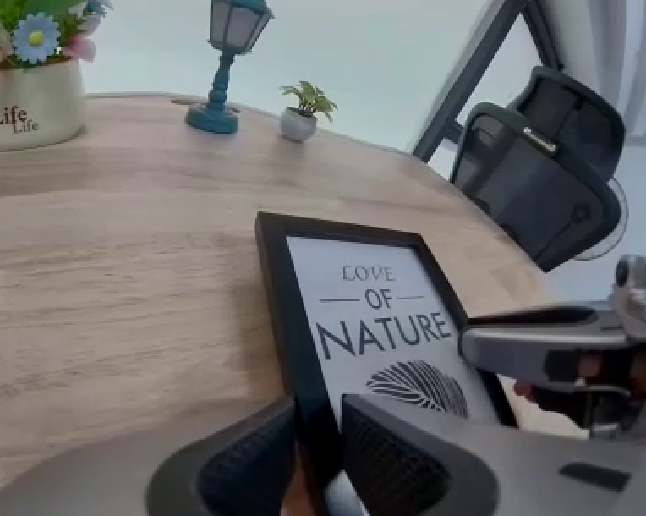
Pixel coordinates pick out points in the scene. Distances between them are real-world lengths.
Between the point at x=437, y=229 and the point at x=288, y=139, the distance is 10.8 inches.
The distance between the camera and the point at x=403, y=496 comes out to 2.4 inches.
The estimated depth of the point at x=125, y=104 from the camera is 11.0 inches.
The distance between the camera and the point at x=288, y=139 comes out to 15.3 inches.
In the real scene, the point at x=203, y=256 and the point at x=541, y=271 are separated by 29.9 inches, point to point.
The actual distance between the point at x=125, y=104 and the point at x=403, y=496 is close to 19.0 inches.
